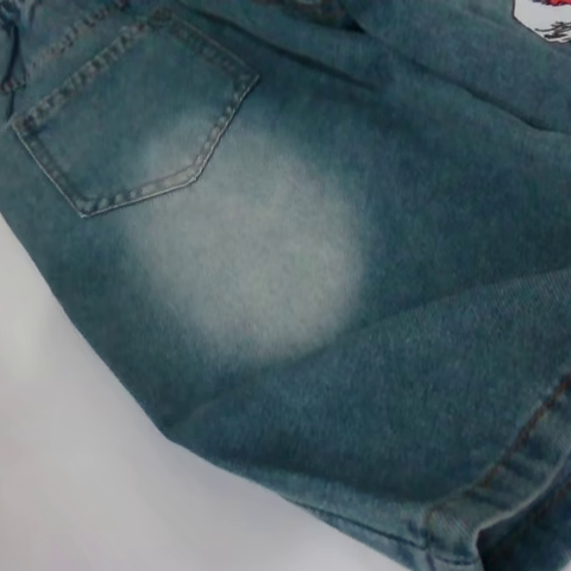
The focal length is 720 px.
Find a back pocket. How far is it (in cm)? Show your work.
Pixel: (129, 131)
Edges: (58, 187), (227, 50)
Size in pixels = √((227 - 58)² + (187 - 50)²) = 218 px
Actual size ≈ 12.1 cm
Depth = focal length · actual size / size in pixels = 720 · 12.1 / 218 = 40.0 cm
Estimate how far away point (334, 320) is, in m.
0.302
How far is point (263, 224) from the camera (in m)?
0.341
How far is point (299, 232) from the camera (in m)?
0.331
